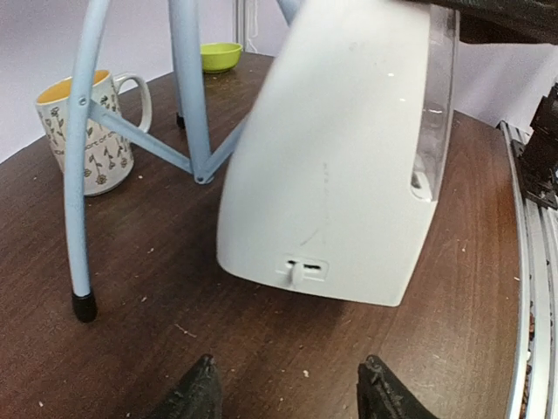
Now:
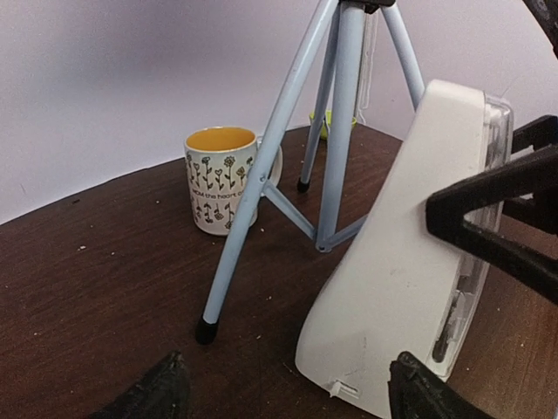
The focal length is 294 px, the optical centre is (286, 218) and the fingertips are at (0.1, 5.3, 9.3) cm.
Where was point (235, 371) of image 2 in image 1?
[125, 346]
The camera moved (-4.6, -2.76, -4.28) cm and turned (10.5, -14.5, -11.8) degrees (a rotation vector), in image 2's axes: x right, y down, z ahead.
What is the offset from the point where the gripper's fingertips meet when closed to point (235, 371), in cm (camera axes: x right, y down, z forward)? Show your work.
In image 1: (125, 346)
Lens distortion: too large to triangulate
Depth by eye: about 22.5 cm
Right of the camera: about -4.3 cm
Down from the camera: about 13.0 cm
Offset = (right, down, depth) - fingertips = (-4.3, 13.0, 22.5) - (0.1, 5.3, 9.3) = (-4.4, 7.7, 13.2) cm
If I closed now, would that point be between the fingertips? no
